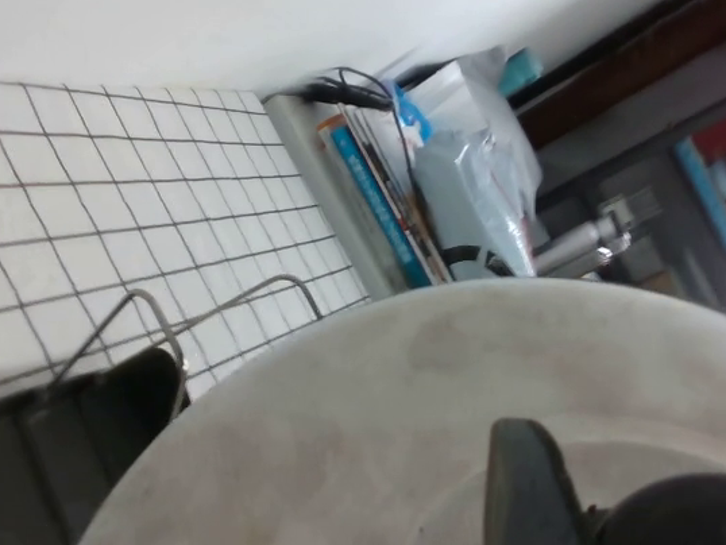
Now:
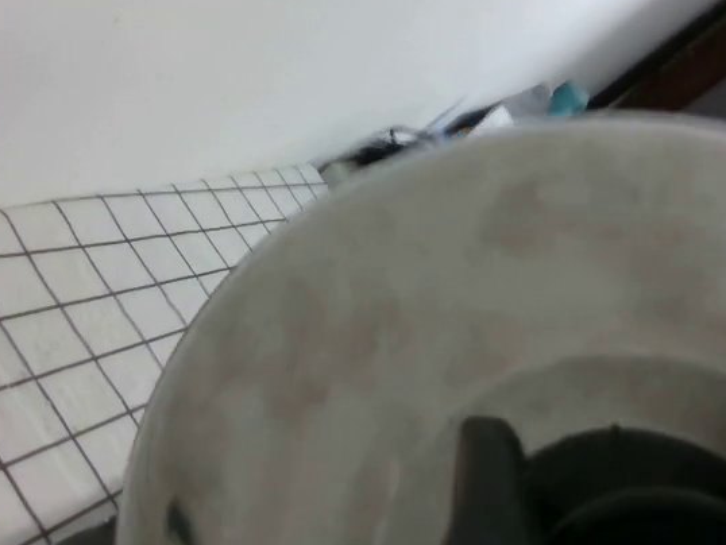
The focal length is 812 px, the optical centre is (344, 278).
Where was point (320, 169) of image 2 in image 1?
[263, 99]
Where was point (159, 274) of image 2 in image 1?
[76, 174]
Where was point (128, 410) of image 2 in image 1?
[21, 304]
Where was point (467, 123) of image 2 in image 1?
[419, 76]
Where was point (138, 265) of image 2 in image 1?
[54, 161]
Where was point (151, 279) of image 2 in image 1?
[66, 178]
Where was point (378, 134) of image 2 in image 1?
[326, 72]
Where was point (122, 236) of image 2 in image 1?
[40, 129]
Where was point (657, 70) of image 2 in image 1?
[615, 55]
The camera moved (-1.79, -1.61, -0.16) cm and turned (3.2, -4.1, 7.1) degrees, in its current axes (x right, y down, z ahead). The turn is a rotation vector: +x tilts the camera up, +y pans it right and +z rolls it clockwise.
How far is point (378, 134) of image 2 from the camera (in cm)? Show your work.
Match in image 1: (326, 72)
Lens distortion: small
Corrected for the turn = (326, 72) rotated by (-3.2, 4.1, -7.1) degrees = (362, 120)
Disparity in x = 362 - 378 = -16 px
Pixels from centre = 362 - 344 = 18 px
Depth = (focal length · move right - pixels from centre · move ahead) / disparity = (812 · (-1.79) - 18 · (-0.16)) / (-16) = (-1453.48 - (-2.88)) / (-16) = -1450.6 / (-16) = 90.7 cm
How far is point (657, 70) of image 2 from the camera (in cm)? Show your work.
Match in image 1: (615, 55)
Lens distortion: small
Corrected for the turn = (615, 55) rotated by (-3.2, 4.1, -7.1) degrees = (649, 62)
Disparity in x = 649 - 657 = -8 px, too small to triangulate
Depth ≈ 189.1 cm
